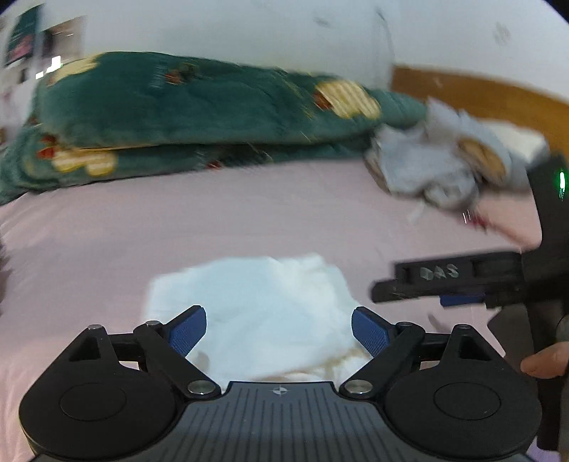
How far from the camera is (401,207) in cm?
54.9

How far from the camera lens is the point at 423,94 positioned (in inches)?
41.51

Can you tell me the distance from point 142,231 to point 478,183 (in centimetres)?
78.3

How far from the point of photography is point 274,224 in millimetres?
441

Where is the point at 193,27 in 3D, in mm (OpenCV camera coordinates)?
(-408, -1019, 883)

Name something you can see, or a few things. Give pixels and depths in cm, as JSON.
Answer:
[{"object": "folded white garment", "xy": [256, 313], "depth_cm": 25.8}, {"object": "pink bed sheet", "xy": [249, 213], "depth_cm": 47.3}]

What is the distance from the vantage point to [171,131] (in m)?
0.567

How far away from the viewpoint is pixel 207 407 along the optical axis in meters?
0.052

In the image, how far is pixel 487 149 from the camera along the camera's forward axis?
468 mm

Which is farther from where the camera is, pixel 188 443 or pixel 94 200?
pixel 94 200

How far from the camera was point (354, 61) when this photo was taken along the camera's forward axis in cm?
118.3

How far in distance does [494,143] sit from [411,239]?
0.430 meters

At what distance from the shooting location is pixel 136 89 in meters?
0.553

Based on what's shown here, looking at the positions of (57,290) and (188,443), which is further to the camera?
(57,290)

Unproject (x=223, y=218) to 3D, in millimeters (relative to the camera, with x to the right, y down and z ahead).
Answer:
(-100, -46, 451)

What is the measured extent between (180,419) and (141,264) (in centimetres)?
31.8

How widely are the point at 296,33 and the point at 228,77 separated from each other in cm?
64.9

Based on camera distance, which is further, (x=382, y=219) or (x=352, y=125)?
(x=352, y=125)
